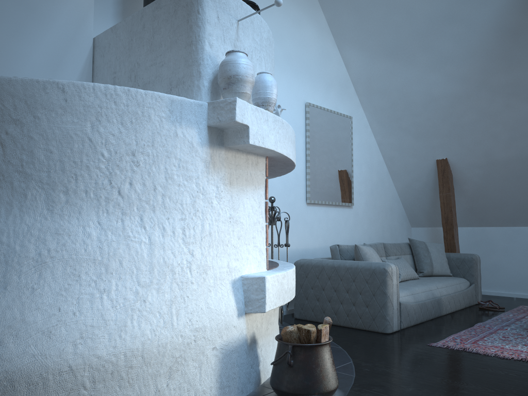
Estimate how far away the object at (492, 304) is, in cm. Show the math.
Edges: (478, 304), (504, 307)
Real size ≈ 30.0 cm
Size in the image = √((504 − 478)² + (307 − 304)²) = 26 px
Focal length ≈ 460 px
Depth = focal length × real size ÷ size in the image = 460 × 30.0 ÷ 26 = 530.8 cm
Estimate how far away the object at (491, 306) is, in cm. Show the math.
Edges: (477, 303), (504, 307)
Real size ≈ 30.5 cm
Size in the image = √((504 − 477)² + (307 − 303)²) = 27 px
Depth = focal length × real size ÷ size in the image = 460 × 30.5 ÷ 27 = 519.6 cm
